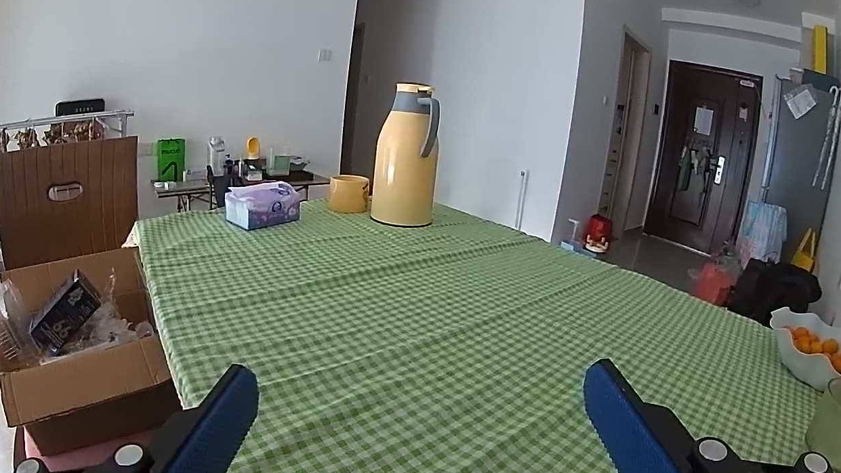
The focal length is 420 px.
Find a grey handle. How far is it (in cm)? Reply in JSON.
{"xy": [434, 105], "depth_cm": 87.4}
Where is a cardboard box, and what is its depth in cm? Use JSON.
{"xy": [84, 398], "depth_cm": 40.9}
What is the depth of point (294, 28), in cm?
273.3
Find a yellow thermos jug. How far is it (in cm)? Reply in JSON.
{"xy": [404, 178], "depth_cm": 90.8}
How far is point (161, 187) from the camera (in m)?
2.126
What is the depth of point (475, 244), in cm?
85.3
